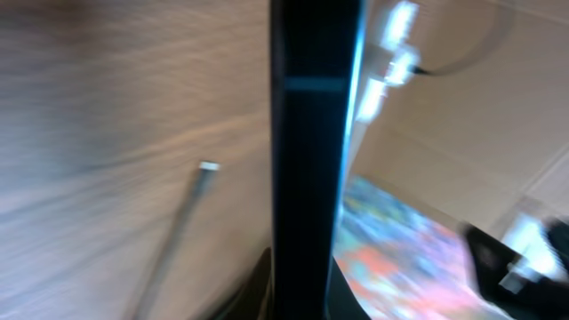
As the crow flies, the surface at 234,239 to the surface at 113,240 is 19 cm.
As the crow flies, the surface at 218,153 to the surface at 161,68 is 10 cm.
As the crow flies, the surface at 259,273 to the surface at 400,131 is 91 cm.
